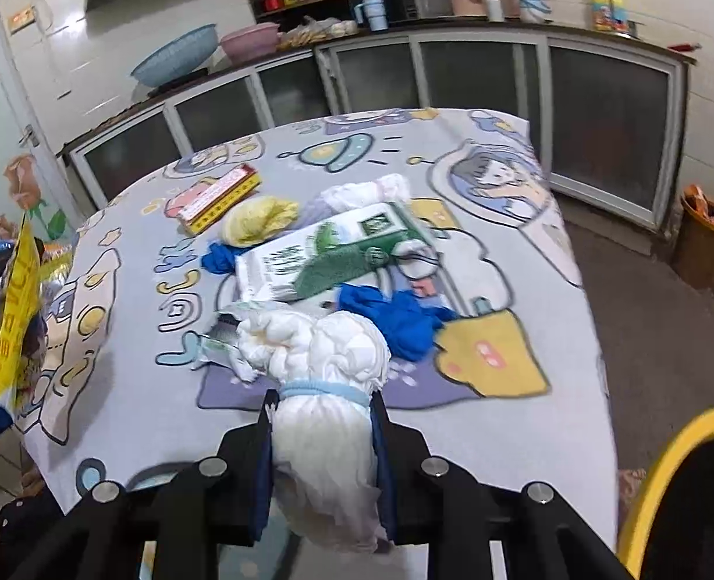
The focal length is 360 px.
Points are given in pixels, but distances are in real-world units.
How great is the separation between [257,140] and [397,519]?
2.643ft

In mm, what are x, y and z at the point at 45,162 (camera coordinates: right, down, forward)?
(-1801, -796, 1400)

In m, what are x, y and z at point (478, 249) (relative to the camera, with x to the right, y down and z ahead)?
(0.111, -0.037, 0.311)

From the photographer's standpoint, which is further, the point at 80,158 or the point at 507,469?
the point at 80,158

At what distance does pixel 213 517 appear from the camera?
58 millimetres

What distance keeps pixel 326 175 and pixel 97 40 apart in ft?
6.847

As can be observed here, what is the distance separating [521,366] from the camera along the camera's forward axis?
21.2cm

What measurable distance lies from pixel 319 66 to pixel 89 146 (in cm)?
127.1

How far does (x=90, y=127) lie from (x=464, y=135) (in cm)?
209.6

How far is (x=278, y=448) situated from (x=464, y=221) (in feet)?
1.012

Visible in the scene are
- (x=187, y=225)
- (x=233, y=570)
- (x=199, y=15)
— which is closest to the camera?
(x=233, y=570)

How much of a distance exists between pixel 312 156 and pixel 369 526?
0.573m

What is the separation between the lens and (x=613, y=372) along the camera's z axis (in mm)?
743

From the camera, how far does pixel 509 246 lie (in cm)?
30.6

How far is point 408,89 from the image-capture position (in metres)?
1.468

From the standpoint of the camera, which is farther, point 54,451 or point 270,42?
point 270,42

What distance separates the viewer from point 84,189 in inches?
47.72

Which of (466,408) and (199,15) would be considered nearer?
(466,408)

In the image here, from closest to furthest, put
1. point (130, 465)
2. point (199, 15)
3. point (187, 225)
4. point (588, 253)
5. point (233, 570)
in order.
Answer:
1. point (233, 570)
2. point (130, 465)
3. point (187, 225)
4. point (588, 253)
5. point (199, 15)

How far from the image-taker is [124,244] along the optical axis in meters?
0.476

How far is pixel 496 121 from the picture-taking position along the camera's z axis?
1.985 ft

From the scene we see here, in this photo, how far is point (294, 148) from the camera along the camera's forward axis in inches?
24.54

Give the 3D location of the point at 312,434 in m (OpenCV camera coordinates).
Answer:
(-0.012, 0.039, 0.091)
